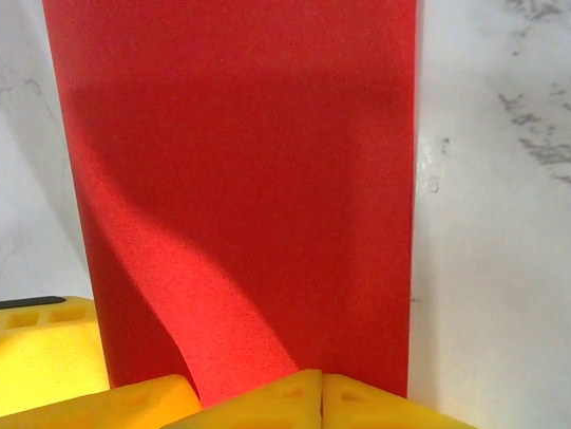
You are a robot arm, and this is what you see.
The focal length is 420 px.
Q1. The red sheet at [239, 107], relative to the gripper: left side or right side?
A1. left

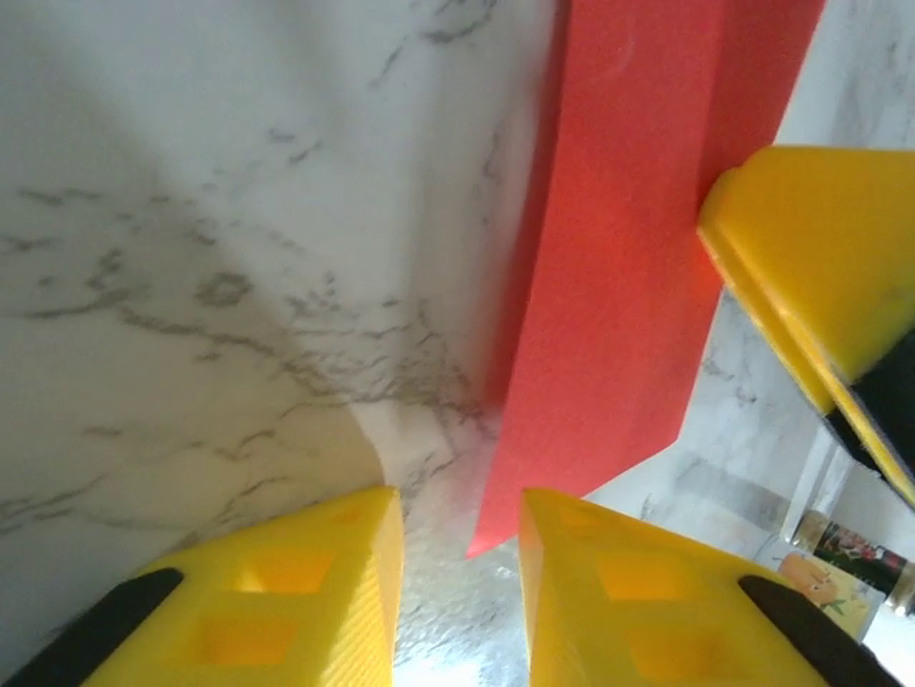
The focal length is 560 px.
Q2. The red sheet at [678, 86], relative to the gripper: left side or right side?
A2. right

